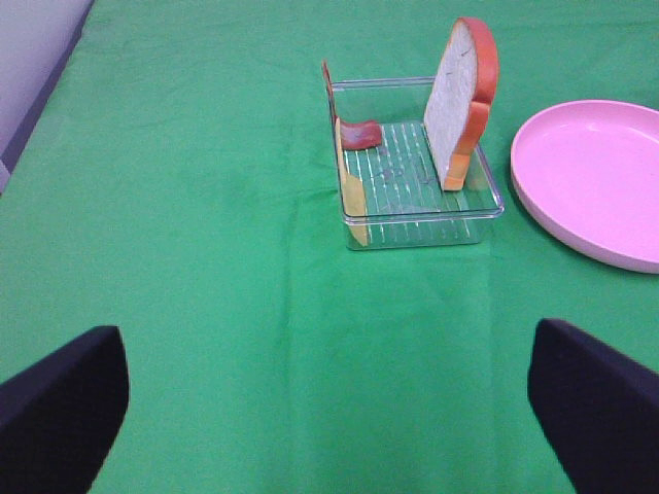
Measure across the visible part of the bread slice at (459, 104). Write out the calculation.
Real size ≈ 13.9 cm
Endpoints: (437, 174), (485, 24)
Size in the image = √((485 - 437)² + (174 - 24)²) = 157 px
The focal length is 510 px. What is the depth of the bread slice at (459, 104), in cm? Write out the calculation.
Depth = focal length × real size / size in the image = 510 × 13.9 / 157 = 45.2 cm
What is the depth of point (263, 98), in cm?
58.7
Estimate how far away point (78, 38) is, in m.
0.68
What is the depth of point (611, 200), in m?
0.47
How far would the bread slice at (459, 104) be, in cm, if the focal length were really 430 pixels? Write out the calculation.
Depth = focal length × real size / size in the image = 430 × 13.9 / 157 = 38.1 cm
